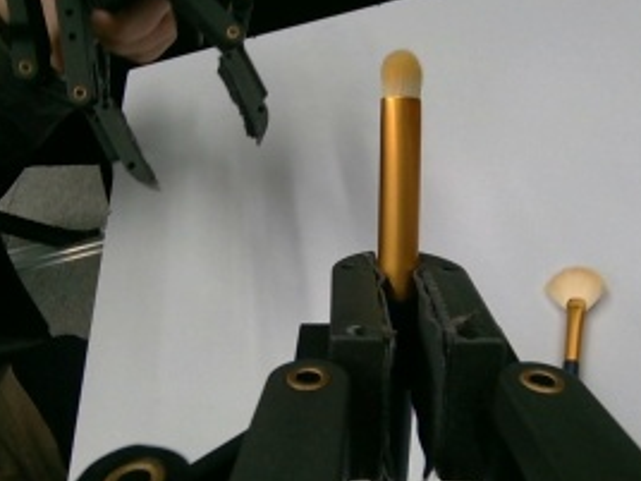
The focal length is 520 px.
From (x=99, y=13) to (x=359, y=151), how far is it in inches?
7.36

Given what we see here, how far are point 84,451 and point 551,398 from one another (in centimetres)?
26.9

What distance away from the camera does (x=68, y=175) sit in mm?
1531

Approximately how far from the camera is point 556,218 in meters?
0.296

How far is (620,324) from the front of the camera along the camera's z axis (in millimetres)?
245

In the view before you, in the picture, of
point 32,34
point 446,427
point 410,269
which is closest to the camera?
point 446,427

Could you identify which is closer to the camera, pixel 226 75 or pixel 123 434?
pixel 226 75

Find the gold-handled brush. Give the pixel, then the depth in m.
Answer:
[400,159], 0.093 m

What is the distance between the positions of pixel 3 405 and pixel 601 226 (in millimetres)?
432

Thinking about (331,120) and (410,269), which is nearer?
(410,269)

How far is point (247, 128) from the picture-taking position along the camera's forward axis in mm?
247

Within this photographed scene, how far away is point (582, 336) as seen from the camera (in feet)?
0.805

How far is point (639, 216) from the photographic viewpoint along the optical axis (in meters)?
0.283

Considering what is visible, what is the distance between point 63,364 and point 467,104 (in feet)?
1.235

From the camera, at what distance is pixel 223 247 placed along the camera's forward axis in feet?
1.125

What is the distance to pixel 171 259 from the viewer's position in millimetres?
347

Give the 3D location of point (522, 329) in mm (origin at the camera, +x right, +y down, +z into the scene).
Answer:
(101, 44, 255)

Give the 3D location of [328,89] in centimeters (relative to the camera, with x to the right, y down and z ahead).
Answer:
(0.7, -12.5, 43.5)
